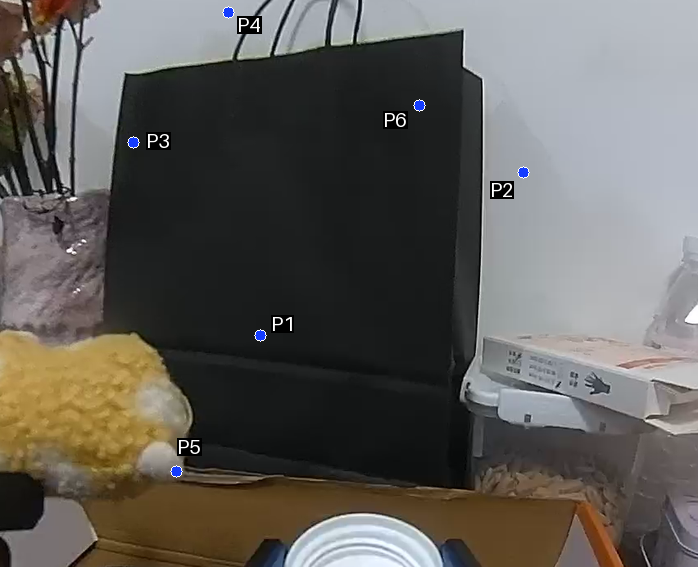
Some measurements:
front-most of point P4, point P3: point P3
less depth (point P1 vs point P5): point P5
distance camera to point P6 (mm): 328
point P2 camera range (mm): 425
